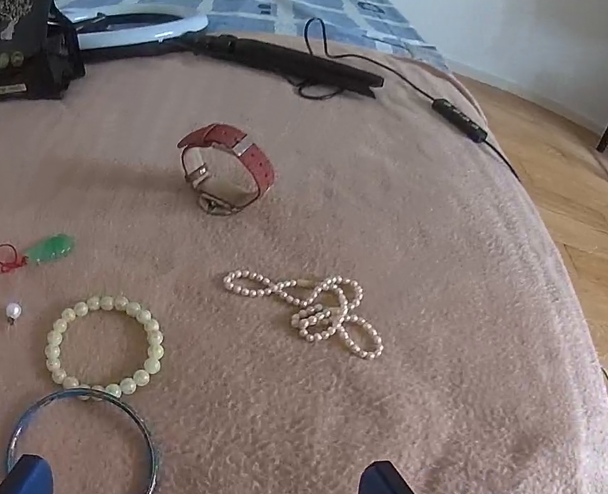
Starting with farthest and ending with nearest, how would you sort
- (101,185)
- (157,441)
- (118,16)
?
(118,16), (101,185), (157,441)

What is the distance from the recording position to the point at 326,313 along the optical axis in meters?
0.23

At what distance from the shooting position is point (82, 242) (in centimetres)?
24.3

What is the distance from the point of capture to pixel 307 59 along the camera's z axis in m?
0.45

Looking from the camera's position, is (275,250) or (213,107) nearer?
(275,250)

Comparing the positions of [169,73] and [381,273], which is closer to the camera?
[381,273]

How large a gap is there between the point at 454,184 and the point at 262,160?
185 millimetres

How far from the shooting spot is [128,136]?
33.3cm

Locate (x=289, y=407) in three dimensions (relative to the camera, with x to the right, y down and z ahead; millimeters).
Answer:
(-5, 74, 196)

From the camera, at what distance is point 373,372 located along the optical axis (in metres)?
0.22

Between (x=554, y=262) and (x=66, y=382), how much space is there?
1.224ft

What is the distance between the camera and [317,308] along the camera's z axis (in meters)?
0.24

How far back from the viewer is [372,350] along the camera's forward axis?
9.01 inches

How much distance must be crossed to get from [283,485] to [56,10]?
43.9 cm

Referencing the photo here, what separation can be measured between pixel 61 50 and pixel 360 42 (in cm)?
44.4

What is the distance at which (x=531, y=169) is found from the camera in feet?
3.92

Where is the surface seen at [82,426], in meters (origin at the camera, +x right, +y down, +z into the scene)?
(-0.099, 0.080, 0.168)

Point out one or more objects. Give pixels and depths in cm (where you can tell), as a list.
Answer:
- dark metal bangle (83, 465)
- pearl strand (312, 311)
- cream bead bracelet (105, 350)
- loose pearl (14, 313): 19.6 cm
- green pendant (50, 249): 23.2 cm
- red-strap watch (227, 172): 31.2 cm
